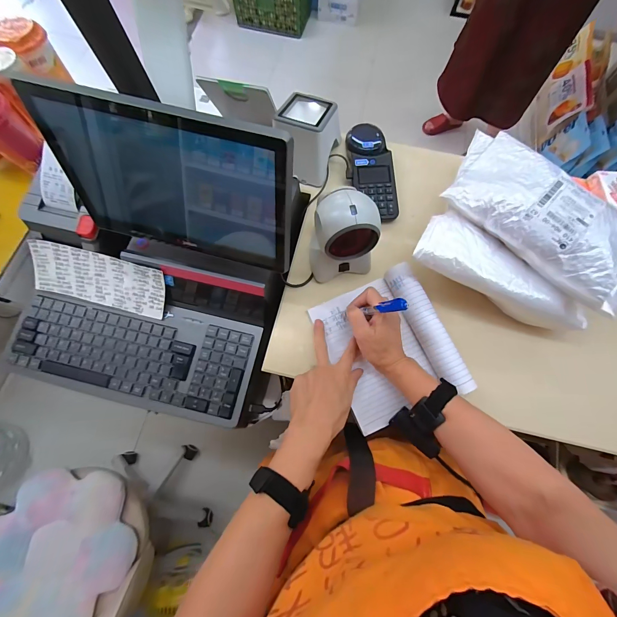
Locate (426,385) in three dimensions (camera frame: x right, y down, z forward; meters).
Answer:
(0.151, 0.098, 0.380)

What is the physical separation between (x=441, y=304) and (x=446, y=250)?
4.86 inches

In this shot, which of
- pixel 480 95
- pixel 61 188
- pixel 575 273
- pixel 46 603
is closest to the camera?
pixel 575 273

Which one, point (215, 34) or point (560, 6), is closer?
point (560, 6)

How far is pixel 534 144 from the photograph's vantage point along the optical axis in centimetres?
148.1

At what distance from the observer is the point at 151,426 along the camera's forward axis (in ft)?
4.163

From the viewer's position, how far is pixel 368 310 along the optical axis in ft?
1.373

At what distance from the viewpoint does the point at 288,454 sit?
33.4 centimetres

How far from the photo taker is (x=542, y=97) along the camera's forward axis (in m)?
1.525

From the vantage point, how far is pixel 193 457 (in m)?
1.205

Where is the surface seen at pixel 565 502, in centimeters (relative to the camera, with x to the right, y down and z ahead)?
(23.8, 17.9, 27.3)

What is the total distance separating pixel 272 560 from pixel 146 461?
119.5 cm

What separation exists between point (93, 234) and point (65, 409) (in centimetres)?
111.9

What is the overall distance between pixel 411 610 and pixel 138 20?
707 mm

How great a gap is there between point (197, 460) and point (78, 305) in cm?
92.4

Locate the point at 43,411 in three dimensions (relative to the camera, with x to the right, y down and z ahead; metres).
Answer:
(-1.034, 0.403, 1.237)

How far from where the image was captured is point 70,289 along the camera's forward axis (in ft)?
1.700

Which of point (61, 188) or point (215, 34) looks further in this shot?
point (215, 34)

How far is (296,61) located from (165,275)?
6.095 ft

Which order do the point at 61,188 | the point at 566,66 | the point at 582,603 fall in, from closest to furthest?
the point at 582,603, the point at 61,188, the point at 566,66

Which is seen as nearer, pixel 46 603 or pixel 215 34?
pixel 46 603

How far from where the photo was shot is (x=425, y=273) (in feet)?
1.641

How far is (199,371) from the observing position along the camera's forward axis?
48.7 centimetres
